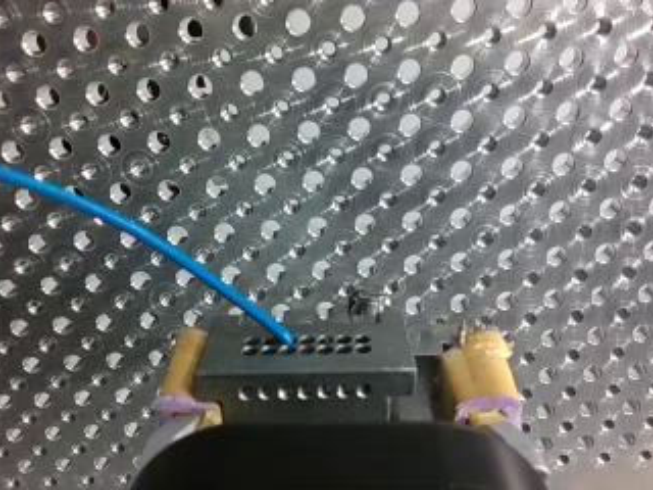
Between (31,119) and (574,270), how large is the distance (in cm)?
23.2

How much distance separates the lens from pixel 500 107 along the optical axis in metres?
0.24

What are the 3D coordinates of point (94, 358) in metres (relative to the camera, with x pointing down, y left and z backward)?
(0.053, 0.108, -0.288)

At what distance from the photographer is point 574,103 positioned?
0.24m

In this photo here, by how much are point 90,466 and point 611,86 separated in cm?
29.7

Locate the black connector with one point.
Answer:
(307, 370)

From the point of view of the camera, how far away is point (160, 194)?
0.26m

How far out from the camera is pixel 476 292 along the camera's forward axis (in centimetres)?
27.0

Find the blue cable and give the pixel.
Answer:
(103, 209)

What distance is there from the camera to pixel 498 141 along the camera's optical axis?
246 mm

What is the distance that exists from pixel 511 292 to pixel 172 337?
15.5 cm

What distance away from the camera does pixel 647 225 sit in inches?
10.11

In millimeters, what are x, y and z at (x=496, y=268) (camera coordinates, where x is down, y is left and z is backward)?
(10, -74, -265)

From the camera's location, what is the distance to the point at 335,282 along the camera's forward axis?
10.65 inches

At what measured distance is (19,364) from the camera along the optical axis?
290 millimetres

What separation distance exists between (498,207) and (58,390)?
22.2 cm

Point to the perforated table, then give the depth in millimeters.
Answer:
[562,154], 247 millimeters
